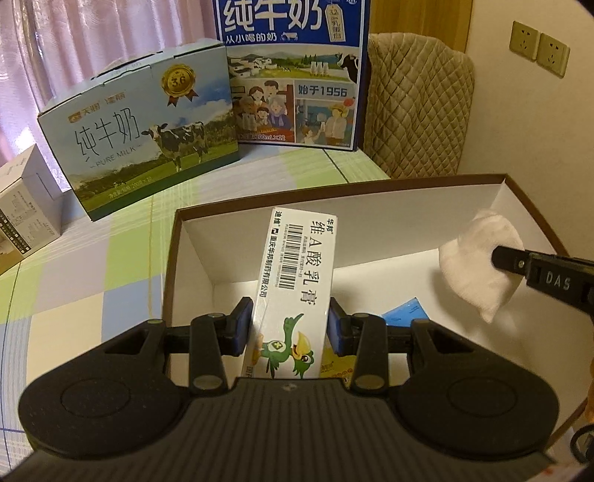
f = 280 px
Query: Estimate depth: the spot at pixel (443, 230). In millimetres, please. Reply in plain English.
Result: The distance between the lens and the spot at pixel (443, 230) is 288 millimetres.
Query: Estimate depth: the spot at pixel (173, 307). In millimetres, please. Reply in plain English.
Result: The distance between the lens and the spot at pixel (173, 307) is 167 millimetres.
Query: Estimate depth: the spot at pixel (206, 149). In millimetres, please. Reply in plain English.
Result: The distance between the lens and the spot at pixel (206, 149) is 404 millimetres.
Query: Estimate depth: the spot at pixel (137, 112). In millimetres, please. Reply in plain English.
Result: The distance between the lens and the spot at pixel (137, 112) is 303 millimetres.
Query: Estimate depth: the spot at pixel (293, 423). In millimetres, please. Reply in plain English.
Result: The distance between the lens and the spot at pixel (293, 423) is 47 millimetres.
